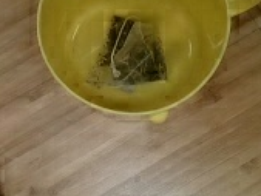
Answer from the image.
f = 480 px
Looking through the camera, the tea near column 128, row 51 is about 33.1 cm away.
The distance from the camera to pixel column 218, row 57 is 25.6 cm.
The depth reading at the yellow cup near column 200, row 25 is 31.6 cm.
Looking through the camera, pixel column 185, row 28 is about 33.0 cm away.
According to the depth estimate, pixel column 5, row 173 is 33.1 cm from the camera.
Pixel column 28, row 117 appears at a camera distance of 33.7 cm.
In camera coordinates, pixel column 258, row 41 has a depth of 34.4 cm.
